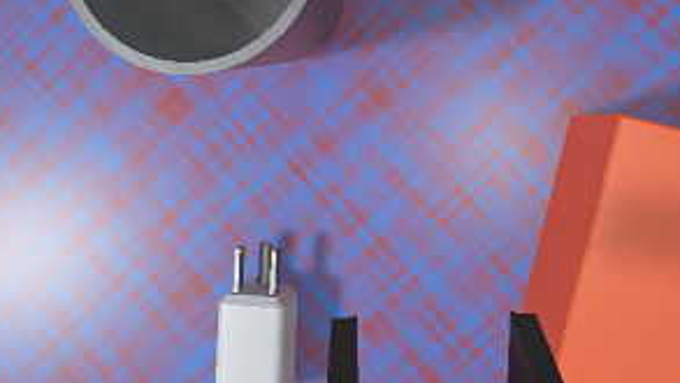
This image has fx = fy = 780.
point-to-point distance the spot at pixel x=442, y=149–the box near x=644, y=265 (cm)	10.6
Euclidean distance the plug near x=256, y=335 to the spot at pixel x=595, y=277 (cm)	12.4
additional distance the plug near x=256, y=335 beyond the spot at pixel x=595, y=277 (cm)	8.2
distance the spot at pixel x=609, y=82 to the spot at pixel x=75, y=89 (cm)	19.7
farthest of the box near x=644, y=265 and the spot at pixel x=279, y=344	spot at pixel x=279, y=344
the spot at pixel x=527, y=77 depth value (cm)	27.2
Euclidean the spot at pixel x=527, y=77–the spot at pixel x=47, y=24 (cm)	18.2
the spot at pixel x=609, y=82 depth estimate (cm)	26.7
